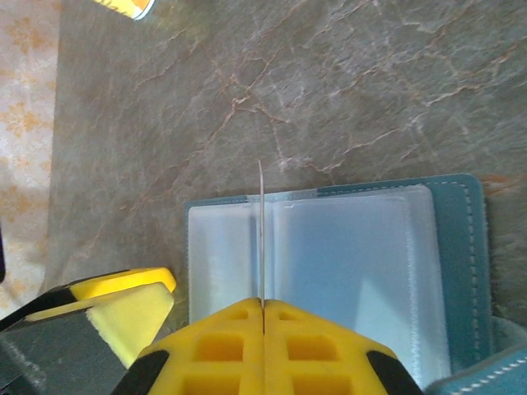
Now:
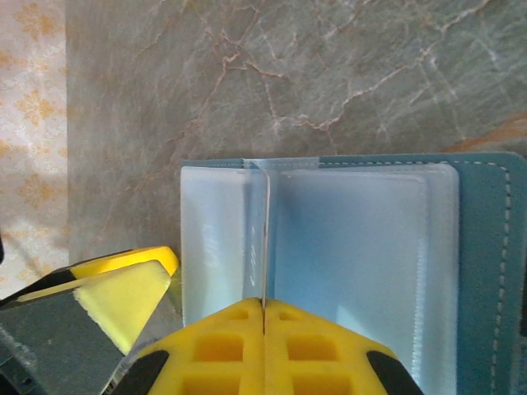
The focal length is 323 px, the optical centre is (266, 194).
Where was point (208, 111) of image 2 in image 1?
[215, 144]
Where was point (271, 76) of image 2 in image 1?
[279, 121]
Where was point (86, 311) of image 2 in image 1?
[98, 331]
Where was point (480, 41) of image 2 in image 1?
[455, 118]
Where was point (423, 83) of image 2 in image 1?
[412, 144]
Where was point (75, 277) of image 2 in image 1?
[76, 297]
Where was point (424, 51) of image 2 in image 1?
[412, 119]
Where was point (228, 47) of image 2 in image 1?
[238, 90]
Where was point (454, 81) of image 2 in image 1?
[435, 145]
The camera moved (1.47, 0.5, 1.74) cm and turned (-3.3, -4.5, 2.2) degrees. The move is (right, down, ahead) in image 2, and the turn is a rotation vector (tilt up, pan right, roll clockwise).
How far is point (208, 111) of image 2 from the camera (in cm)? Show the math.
In image 1: (215, 144)
Lens distortion: small
Corrected for the turn = (215, 144) rotated by (3.3, 4.5, -2.2) degrees = (238, 127)
Shift in x = 238 − 208 = 30 px
Pixels from centre = 238 − 266 = -28 px
Depth = (focal length × move right − pixels from centre × move ahead) ÷ shift = (323 × 1.47 − (-28) × 1.74) ÷ 30 = (474.81 − (-48.72)) ÷ 30 = 523.53 ÷ 30 = 17.5 cm
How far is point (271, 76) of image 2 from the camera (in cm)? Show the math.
In image 1: (279, 121)
Lens distortion: small
Corrected for the turn = (279, 121) rotated by (3.3, 4.5, -2.2) degrees = (302, 100)
Shift in x = 302 − 271 = 31 px
Pixels from centre = 302 − 266 = 36 px
Depth = (focal length × move right − pixels from centre × move ahead) ÷ shift = (323 × 1.47 − 36 × 1.74) ÷ 31 = (474.81 − 62.64) ÷ 31 = 412.17 ÷ 31 = 13.3 cm
